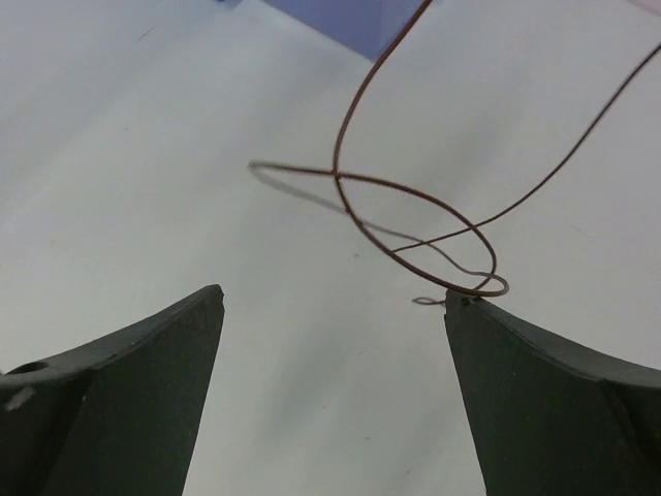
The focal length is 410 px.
**Question:** In this picture, how far from the camera is pixel (96, 393)? (in meters) Return JSON.
**Answer:** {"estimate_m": 0.072}

**Question:** the depth at pixel (491, 407)? (in meters) Return JSON.
**Answer:** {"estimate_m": 0.107}

**Question:** Tell me the distance from the camera to pixel (113, 438). (in meters) Return JSON.
**Answer:** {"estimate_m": 0.078}

**Question:** Checking: how far is pixel (96, 393) from pixel (491, 407)? (in meters) Return JSON.
**Answer:** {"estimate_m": 0.093}

**Question:** What distance separates pixel (392, 132) from the camera? (in meters) Return JSON.
**Answer:** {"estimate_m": 0.395}

**Question:** Assess if pixel (391, 347) is at a larger distance from the camera than pixel (155, 352). Return JSON.
**Answer:** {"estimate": true}

**Question:** What's the distance from my viewpoint to pixel (352, 92)? (in meters) Return JSON.
**Answer:** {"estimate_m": 0.412}

